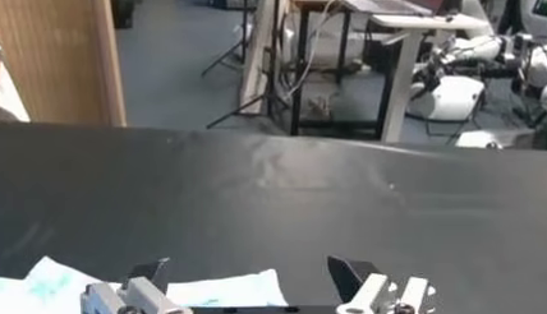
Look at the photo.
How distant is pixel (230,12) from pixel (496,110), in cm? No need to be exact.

Roughly 374 centimeters.

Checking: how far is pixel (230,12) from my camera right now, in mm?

Roughly 5691 millimeters.

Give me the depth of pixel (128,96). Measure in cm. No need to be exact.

Roughly 289 centimeters.

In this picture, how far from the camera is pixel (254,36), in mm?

Roughly 2582 millimeters.

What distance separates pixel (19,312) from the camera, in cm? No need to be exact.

Roughly 29 centimeters.

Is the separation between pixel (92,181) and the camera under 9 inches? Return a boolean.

False

